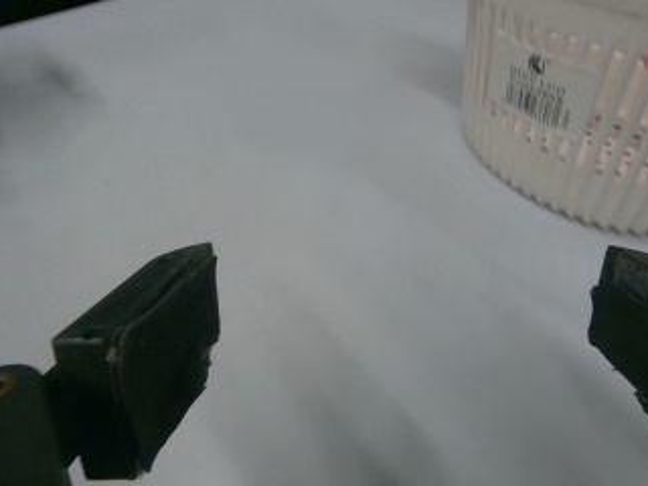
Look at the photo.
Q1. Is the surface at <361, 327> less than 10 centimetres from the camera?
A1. No.

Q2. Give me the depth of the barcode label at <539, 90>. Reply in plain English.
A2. The camera is 16.8 centimetres from the barcode label at <539, 90>.

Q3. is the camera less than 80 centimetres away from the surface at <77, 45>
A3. Yes.

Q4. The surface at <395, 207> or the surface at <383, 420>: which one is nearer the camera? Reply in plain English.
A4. The surface at <383, 420>, by the look of it.

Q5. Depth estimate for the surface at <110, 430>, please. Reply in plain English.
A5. Approximately 6.4 centimetres.

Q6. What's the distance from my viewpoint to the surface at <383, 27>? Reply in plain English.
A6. Somewhere near 36.4 centimetres.

